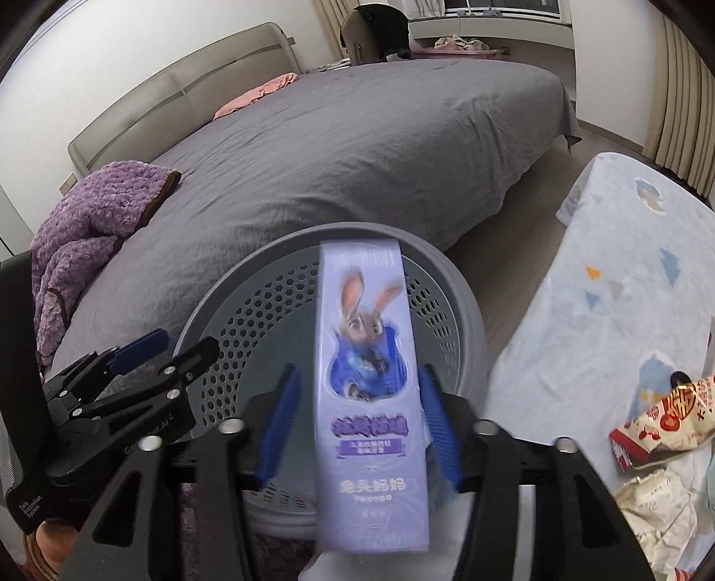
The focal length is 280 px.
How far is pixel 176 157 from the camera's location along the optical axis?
41.88 inches

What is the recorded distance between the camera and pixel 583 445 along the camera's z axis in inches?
4.35

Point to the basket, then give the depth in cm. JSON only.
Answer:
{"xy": [467, 316], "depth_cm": 16.7}

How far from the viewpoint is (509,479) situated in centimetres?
5.1

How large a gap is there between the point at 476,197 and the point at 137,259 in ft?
2.184

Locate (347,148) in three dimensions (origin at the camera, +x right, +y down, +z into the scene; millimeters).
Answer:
(-15, -213, 387)

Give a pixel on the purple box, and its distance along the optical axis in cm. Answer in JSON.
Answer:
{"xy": [371, 389], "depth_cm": 10.7}

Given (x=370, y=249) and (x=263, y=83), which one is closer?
(x=370, y=249)

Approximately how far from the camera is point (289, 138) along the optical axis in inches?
18.98

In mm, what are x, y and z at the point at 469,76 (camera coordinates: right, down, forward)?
(312, -609, 584)

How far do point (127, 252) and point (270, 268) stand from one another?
401 mm

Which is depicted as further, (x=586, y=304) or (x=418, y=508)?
(x=586, y=304)

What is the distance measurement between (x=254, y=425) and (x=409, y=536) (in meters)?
0.066

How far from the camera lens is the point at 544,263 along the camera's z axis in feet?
2.465

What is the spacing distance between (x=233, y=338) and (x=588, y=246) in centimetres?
37.3

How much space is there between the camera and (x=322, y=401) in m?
0.105

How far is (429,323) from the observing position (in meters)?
0.261

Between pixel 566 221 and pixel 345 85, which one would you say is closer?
pixel 566 221

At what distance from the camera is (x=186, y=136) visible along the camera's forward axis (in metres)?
1.590
